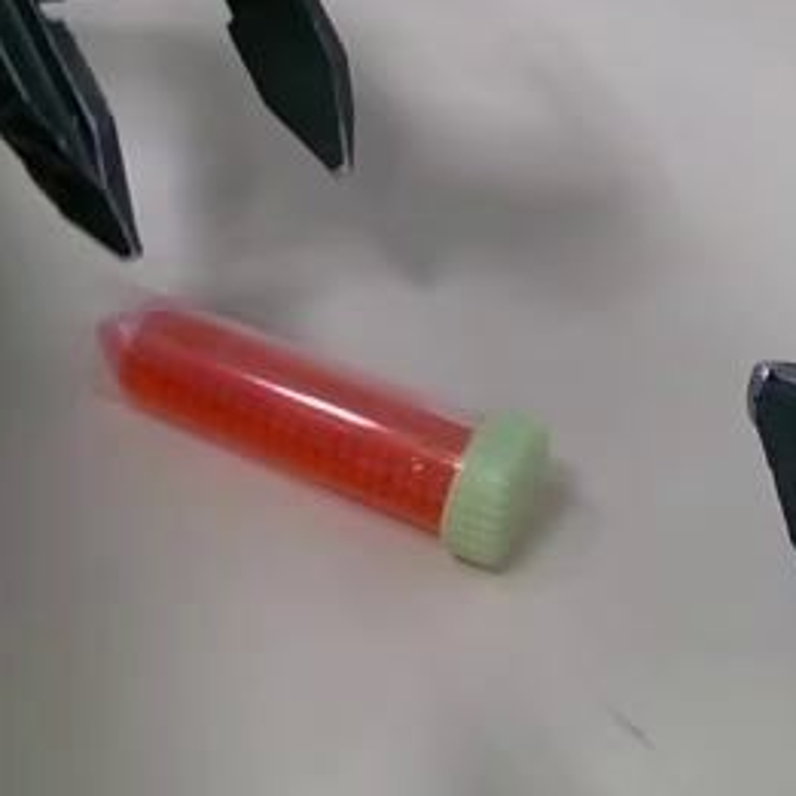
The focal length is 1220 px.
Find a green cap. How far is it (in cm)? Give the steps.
Pixel: (492, 498)
Edge pixels: (469, 563), (521, 416)
Span in the image = √((521 - 469)² + (563 - 416)²) = 156 px
Real span ≈ 3.3 cm
Distance from the camera = focal length × real span / span in the image = 1220 × 3.3 / 156 = 25.8 cm
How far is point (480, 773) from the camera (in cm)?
22.5
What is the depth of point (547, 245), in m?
0.364
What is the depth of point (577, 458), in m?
0.291
